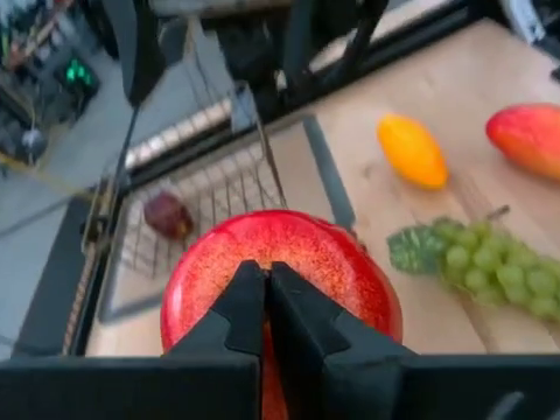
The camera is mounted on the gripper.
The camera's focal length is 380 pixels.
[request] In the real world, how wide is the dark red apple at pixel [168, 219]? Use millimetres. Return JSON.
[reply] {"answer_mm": 83}
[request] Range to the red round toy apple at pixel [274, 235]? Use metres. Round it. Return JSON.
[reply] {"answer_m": 0.11}
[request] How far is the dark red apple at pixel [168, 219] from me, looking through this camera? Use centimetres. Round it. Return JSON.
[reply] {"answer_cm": 58}
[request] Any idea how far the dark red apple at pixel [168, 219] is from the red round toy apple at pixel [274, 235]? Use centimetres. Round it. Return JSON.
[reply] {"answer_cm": 48}
